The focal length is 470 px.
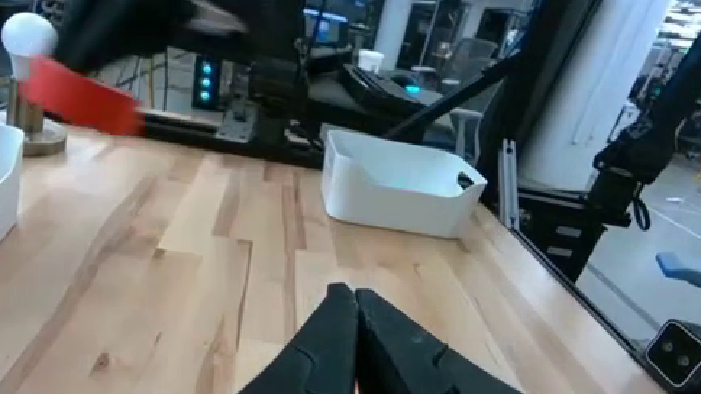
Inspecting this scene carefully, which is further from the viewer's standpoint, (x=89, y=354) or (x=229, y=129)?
(x=229, y=129)

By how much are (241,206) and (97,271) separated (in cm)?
20.9

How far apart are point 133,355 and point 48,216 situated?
210 mm

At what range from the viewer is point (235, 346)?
331 mm

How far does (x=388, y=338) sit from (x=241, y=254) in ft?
1.29

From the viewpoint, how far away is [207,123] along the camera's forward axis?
2.499 feet

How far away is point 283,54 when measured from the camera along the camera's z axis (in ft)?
2.28

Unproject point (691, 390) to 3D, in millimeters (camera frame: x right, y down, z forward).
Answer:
(288, 165, 410)

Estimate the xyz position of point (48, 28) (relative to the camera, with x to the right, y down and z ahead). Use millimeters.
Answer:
(-351, -197, 526)

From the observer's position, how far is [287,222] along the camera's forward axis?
54.8 centimetres

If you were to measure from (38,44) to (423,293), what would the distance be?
20.16 inches

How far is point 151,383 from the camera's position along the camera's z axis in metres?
0.28

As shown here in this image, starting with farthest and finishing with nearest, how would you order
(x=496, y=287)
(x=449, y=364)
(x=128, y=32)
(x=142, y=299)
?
(x=496, y=287)
(x=142, y=299)
(x=128, y=32)
(x=449, y=364)

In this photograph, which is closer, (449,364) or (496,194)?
(449,364)

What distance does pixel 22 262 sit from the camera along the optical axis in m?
0.35

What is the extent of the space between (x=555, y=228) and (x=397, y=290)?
482 millimetres

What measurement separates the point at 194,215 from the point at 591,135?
373.2 cm

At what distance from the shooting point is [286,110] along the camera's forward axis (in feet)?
2.41

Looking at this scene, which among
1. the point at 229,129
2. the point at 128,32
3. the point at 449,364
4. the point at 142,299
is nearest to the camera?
the point at 449,364

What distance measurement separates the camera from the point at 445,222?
2.008ft

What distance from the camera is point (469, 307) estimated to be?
0.47 m

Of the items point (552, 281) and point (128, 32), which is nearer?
point (128, 32)

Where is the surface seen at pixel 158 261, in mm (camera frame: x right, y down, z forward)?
(-173, 58, 406)
